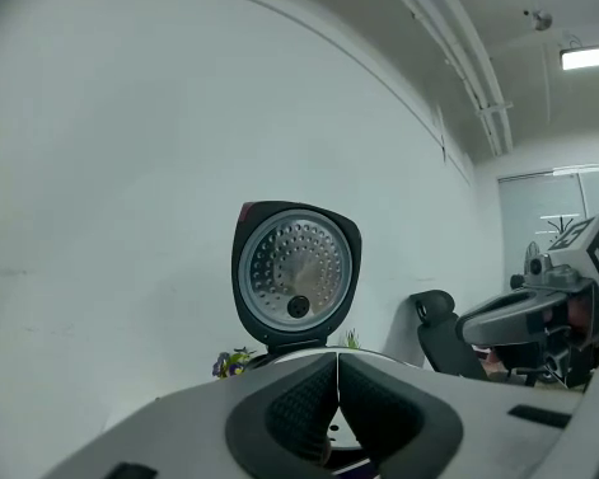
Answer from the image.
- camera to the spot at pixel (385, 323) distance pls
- Approximately 27.6 in.
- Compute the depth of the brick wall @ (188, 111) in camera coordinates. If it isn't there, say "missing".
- missing
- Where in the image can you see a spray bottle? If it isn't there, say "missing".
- missing
